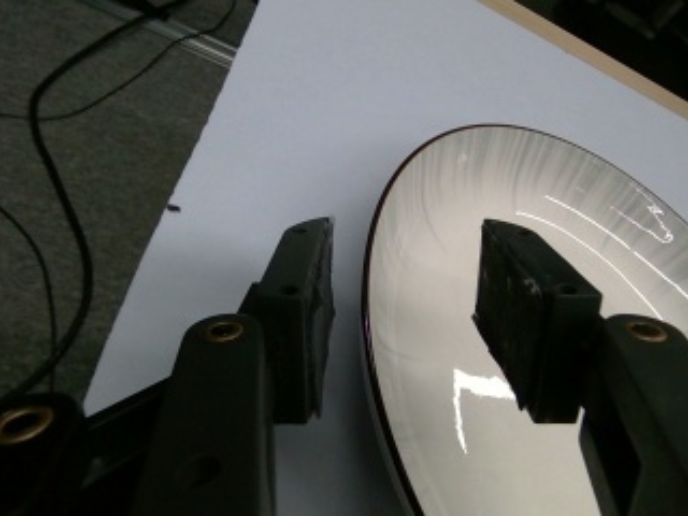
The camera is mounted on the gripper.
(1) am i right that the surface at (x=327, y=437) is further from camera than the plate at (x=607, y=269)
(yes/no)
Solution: no
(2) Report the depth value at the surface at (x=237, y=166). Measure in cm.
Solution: The camera is 15.4 cm from the surface at (x=237, y=166).
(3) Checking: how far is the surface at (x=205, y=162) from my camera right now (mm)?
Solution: 149 mm.
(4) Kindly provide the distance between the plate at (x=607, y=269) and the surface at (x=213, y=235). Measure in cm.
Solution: 15.1 cm
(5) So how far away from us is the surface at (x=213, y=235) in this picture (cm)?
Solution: Approximately 13.7 cm.
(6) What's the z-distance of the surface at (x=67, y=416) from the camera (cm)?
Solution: Somewhere near 6.1 cm.
